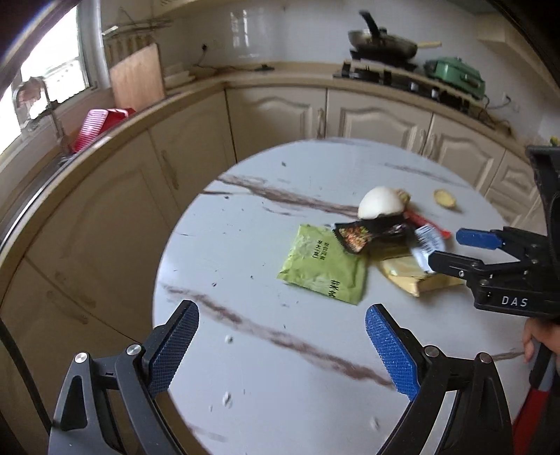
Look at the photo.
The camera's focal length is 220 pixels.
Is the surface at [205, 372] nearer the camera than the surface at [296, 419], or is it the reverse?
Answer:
The surface at [296, 419], by the look of it.
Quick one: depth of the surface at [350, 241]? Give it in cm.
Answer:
About 22.3 centimeters from the camera.
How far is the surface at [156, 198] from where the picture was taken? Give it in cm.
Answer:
Its depth is about 57.4 centimeters.
